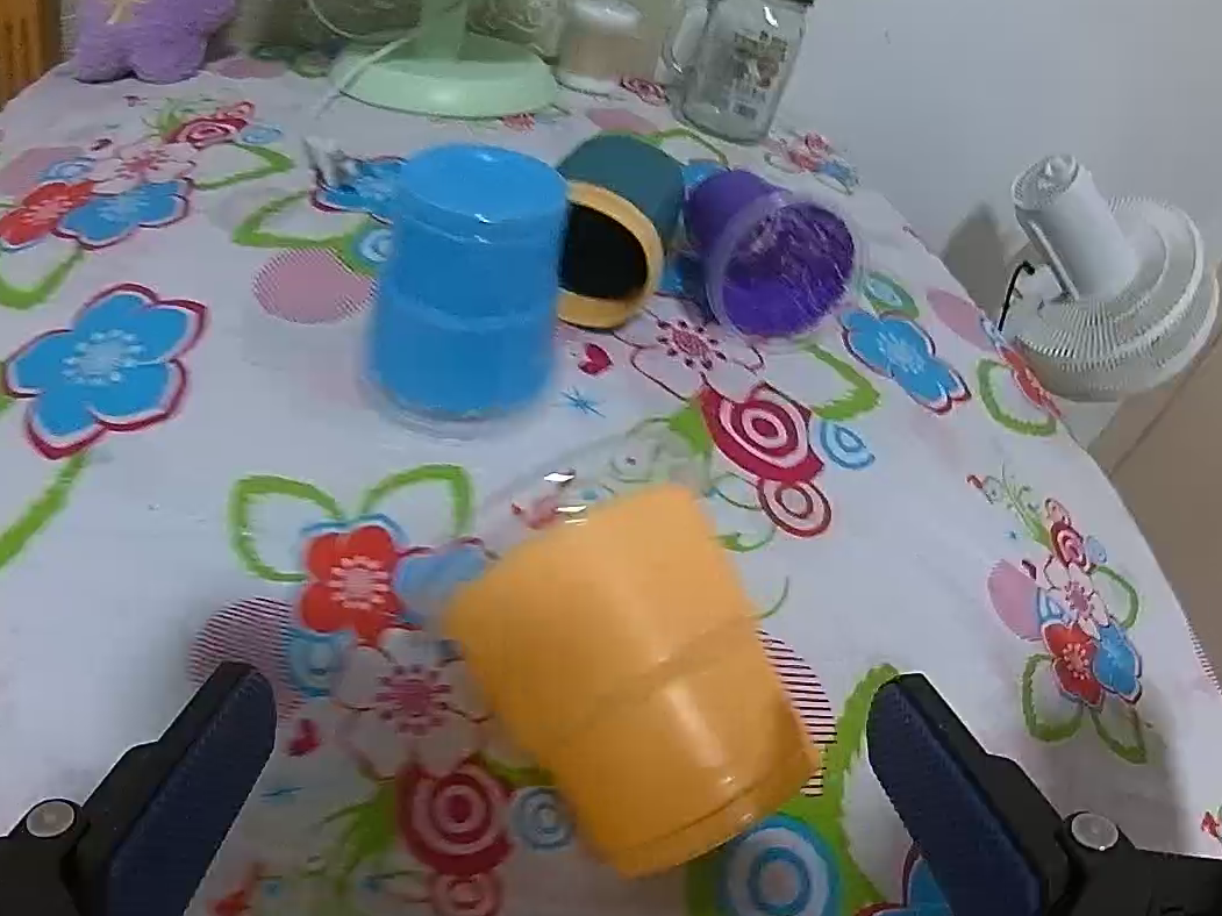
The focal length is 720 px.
the blue cup at (469, 298) span (inches):
4
breadth of the blue cup at (469, 298) (inches):
2
estimated depth of the orange cup at (635, 681) (inches):
5
sensor-to-floral tablecloth at (13, 582) distance (inches):
6
